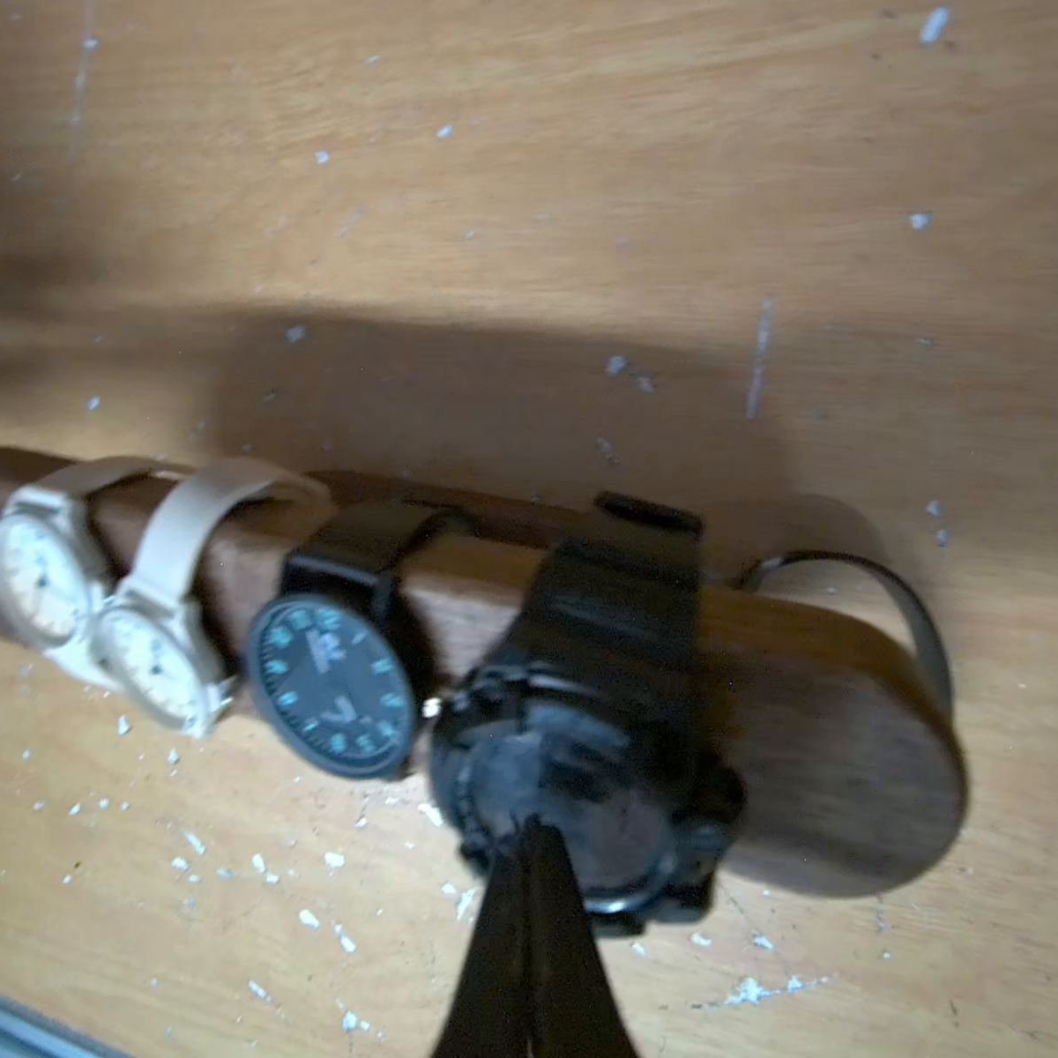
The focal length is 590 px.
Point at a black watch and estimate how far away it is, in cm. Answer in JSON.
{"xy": [335, 651], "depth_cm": 11.3}
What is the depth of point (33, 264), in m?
0.250
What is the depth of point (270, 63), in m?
0.209
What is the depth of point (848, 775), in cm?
9.9
